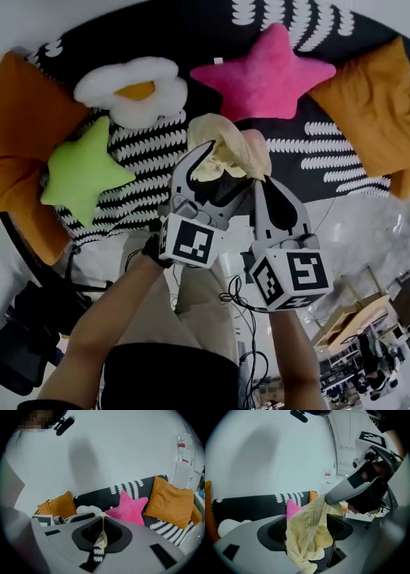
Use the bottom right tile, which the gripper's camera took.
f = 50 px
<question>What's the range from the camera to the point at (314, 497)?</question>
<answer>63.0 centimetres</answer>
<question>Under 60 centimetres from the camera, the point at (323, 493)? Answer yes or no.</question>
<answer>no</answer>
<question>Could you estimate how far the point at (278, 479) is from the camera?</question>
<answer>33.5 centimetres</answer>
